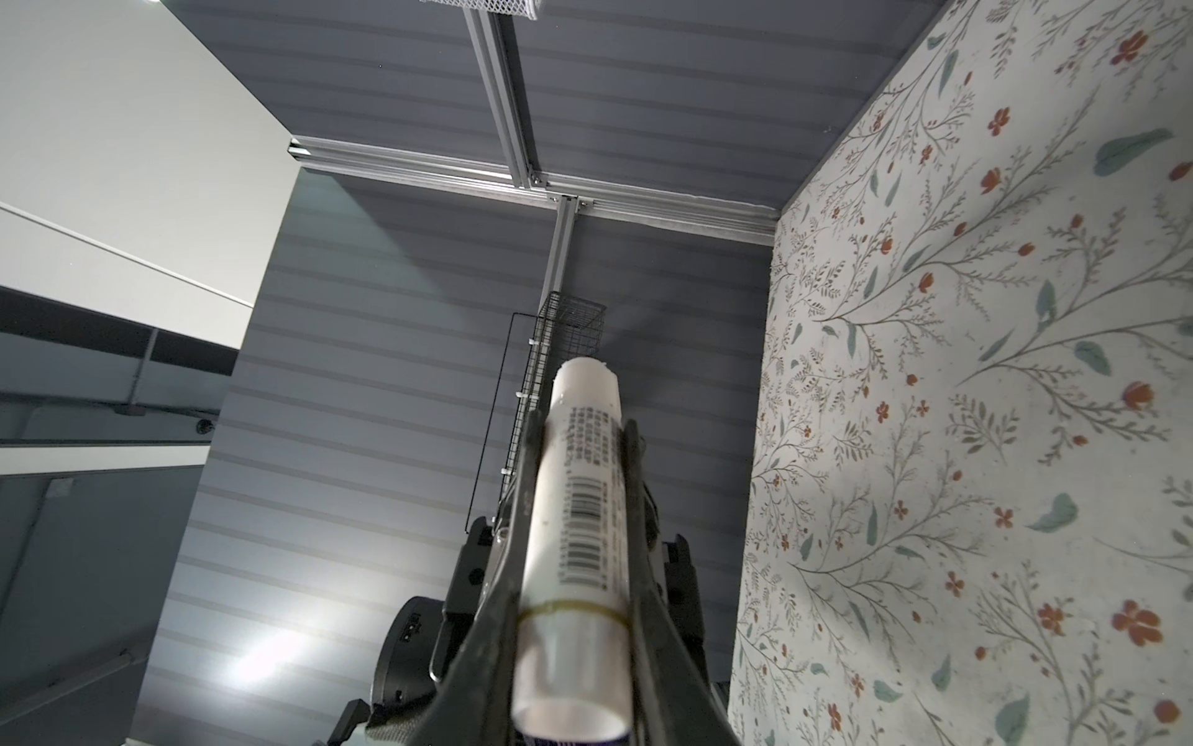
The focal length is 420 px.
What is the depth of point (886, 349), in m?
0.37
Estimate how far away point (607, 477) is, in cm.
10.8
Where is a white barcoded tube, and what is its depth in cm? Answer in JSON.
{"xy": [575, 516], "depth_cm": 9.8}
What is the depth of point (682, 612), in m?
0.17
